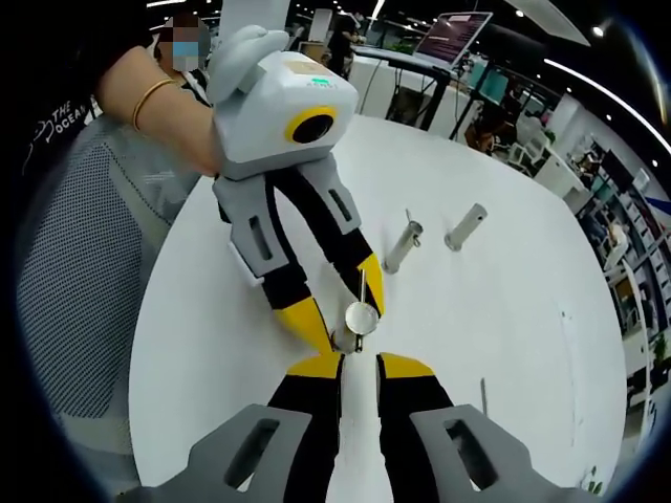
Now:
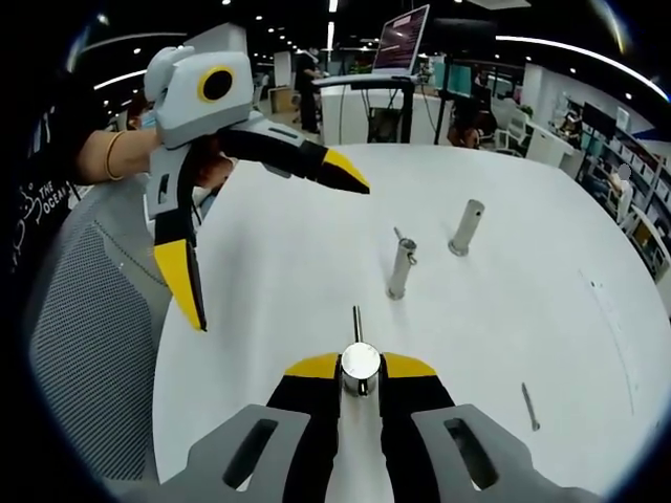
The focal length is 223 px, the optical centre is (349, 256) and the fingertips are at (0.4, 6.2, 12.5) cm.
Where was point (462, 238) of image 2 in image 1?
[459, 235]
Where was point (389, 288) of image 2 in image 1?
[385, 261]
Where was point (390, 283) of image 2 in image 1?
[388, 257]
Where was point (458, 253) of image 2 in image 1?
[452, 247]
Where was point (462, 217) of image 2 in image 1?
[464, 217]
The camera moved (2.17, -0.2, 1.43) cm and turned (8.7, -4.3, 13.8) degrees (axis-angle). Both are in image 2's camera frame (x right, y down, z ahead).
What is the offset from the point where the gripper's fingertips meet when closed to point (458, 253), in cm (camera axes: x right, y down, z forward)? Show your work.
In image 1: (452, 247)
Lens distortion: small
With the camera's turn undone = (452, 247) rotated by (-8.7, 4.3, -13.8) degrees = (471, 254)
Shift in x = 471 - 458 = 13 px
Pixels from centre = 471 - 349 = 122 px
Depth = (focal length * move right - pixels from centre * move ahead) / shift = (223 * 2.17 - 122 * 1.43) / 13 = (483.91 - 174.46) / 13 = 309.45 / 13 = 23.8 cm
Right of the camera ≈ 12.7 cm
Down from the camera ≈ -0.4 cm
Offset = (right, down, depth) - fingertips = (12.7, -0.4, 23.8) - (0.4, 6.2, 12.5) = (12.3, -6.6, 11.3) cm
Would closing now pinch that exact spot? no
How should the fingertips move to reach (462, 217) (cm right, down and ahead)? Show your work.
In image 1: (464, 217)
Lens distortion: too large to triangulate
Depth ≈ 21.5 cm
Right of the camera ≈ 12.1 cm
Down from the camera ≈ -4.2 cm
Offset = (right, down, depth) - fingertips = (12.1, -4.2, 21.5) - (0.4, 6.2, 12.5) = (11.7, -10.4, 9.0) cm
Would closing now pinch that exact spot? no
